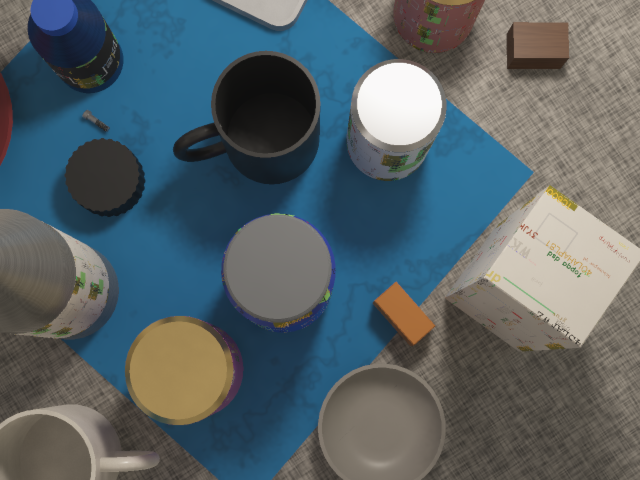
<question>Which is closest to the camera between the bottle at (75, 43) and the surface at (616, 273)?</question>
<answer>the surface at (616, 273)</answer>
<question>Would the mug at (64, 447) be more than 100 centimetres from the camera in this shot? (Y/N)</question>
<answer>N</answer>
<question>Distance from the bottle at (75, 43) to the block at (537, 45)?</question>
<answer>~35.3 centimetres</answer>
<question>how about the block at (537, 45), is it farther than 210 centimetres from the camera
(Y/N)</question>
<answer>N</answer>
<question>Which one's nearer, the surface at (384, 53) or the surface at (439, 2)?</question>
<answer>the surface at (439, 2)</answer>
